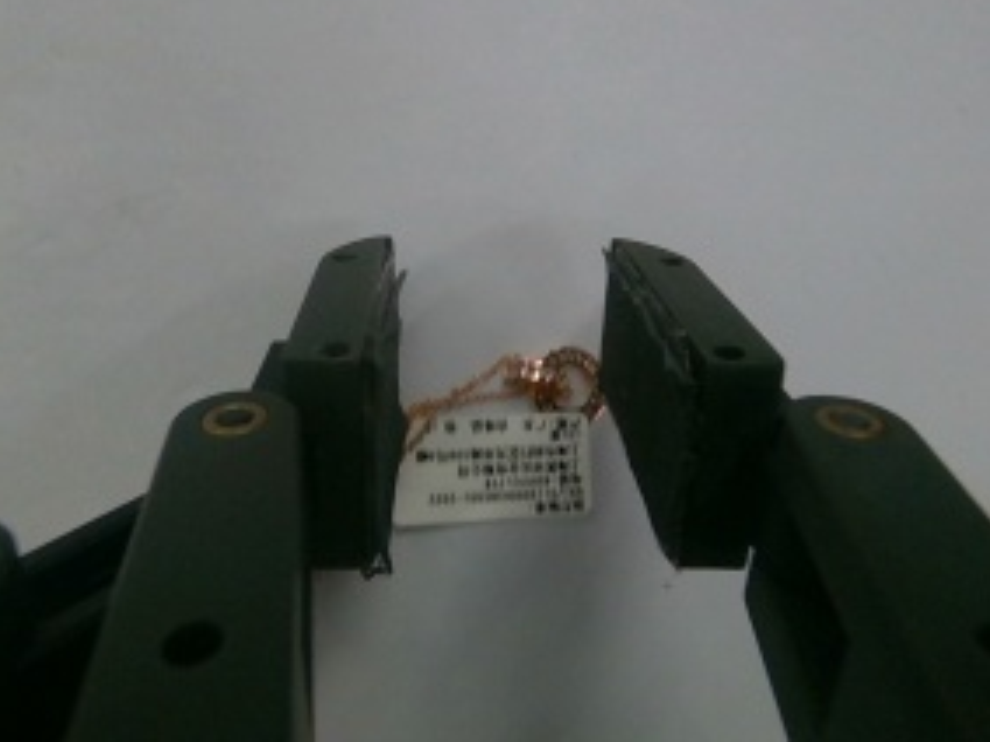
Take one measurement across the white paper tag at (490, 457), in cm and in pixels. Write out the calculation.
True size ≈ 1.5 cm
Edges: (488, 418), (495, 519)
Size in the image = √((495 − 488)² + (519 − 418)²) = 101 px
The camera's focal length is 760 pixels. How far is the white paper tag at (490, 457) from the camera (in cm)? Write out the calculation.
Distance from the camera = focal length × true size / size in the image = 760 × 1.5 / 101 = 11.3 cm
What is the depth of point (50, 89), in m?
0.119
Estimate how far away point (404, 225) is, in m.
0.121
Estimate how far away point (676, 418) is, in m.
0.077
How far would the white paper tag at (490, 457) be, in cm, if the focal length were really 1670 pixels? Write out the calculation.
Distance from the camera = focal length × true size / size in the image = 1670 × 1.5 / 101 = 24.8 cm
